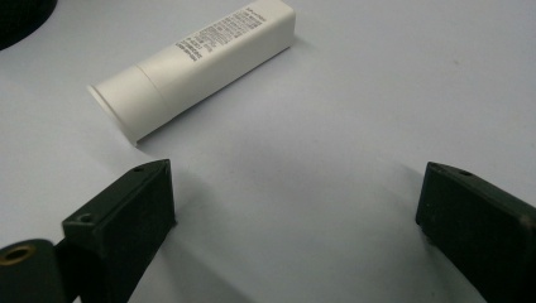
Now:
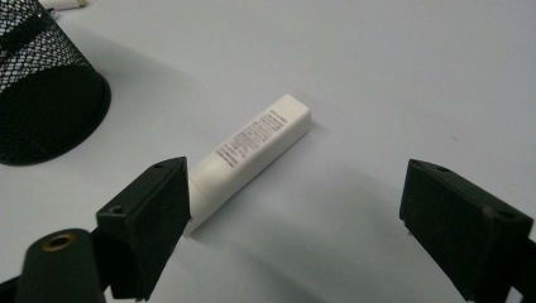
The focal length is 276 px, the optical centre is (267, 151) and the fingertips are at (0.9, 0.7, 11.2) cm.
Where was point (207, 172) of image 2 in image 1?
[163, 63]
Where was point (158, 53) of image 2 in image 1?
out of view
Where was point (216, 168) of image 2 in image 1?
[176, 61]
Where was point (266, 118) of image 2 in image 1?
[242, 15]
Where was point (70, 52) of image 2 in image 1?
out of view
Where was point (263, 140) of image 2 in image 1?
[235, 37]
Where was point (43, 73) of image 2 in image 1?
out of view
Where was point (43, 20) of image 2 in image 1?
out of view
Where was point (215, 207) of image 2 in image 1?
[172, 115]
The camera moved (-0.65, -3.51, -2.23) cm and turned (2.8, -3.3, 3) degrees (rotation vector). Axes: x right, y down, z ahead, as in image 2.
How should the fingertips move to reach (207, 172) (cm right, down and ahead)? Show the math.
Same point in image 1: (163, 63)
Lens distortion: small
Corrected for the turn = (163, 63) rotated by (-2.8, 3.3, -3) degrees = (178, 84)
Parallax in y = 84 - 172 = -88 px
Pixels from centre = 84 - 151 = -67 px
Depth = (focal length * move down - pixels from centre * move ahead) / parallax = (276 * (-3.51) - (-67) * (-2.23)) / (-88) = (-968.76 - 149.41) / (-88) = -1118.17 / (-88) = 12.7 cm
Right of the camera = (x - centre x) * depth / focal length = (207 - 267) * 12.7 / 276 = -2.8 cm
Down from the camera = (y - centre y) * depth / focal length = (172 - 151) * 12.7 / 276 = 1.0 cm
Offset = (right, down, depth) - fingertips = (-2.8, 1.0, 12.7) - (0.9, 0.7, 11.2) = (-3.7, 0.3, 1.5) cm
Would closing now pinch that exact spot? maybe
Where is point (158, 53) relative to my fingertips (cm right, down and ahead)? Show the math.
Same point in image 1: out of view, so can't triangulate
Depth by eye ~ 20.7 cm
Right of the camera = (x - centre x) * depth / focal length = (158 - 267) * 20.7 / 276 = -8.2 cm
Down from the camera = (y - centre y) * depth / focal length = (53 - 151) * 20.7 / 276 = -7.3 cm
Offset = (right, down, depth) - fingertips = (-8.2, -7.3, 20.7) - (0.9, 0.7, 11.2) = (-9.1, -8.0, 9.5) cm
Would closing now pinch that exact spot? no
